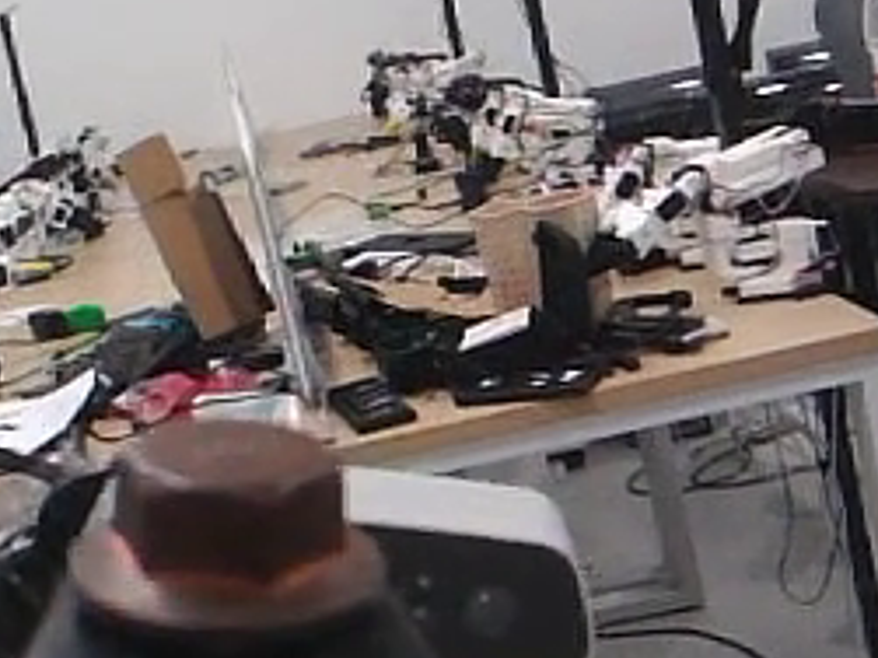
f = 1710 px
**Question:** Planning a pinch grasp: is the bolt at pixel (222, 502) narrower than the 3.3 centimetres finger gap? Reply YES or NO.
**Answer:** YES

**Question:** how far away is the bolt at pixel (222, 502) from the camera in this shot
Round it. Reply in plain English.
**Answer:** The depth of the bolt at pixel (222, 502) is 10 centimetres.

